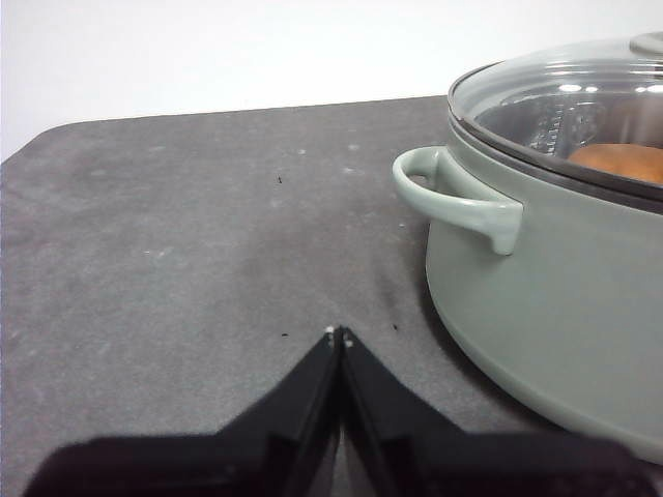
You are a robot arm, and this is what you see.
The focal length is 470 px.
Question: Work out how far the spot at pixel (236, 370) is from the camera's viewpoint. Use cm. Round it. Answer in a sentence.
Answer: The photo places the spot at pixel (236, 370) at a depth of 28cm.

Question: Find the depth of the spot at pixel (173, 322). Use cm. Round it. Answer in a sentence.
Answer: Looking through the camera, the spot at pixel (173, 322) is about 32cm away.

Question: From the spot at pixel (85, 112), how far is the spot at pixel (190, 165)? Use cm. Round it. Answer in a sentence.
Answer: Measured in 3D, the distance from the spot at pixel (85, 112) to the spot at pixel (190, 165) is 28cm.

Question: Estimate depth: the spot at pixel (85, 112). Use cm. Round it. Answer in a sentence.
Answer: Measured from the camera, the spot at pixel (85, 112) is 72cm away.

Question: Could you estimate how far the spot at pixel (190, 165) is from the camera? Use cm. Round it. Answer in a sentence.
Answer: The z-distance from the camera to the spot at pixel (190, 165) is 56cm.

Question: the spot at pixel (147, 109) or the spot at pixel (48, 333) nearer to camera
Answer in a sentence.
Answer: Looking at the spot at pixel (147, 109) and the spot at pixel (48, 333), what sits nearer the lens is the spot at pixel (48, 333).

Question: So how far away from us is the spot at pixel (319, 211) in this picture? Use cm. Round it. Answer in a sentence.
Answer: By my estimate, the spot at pixel (319, 211) is 45cm from the camera.

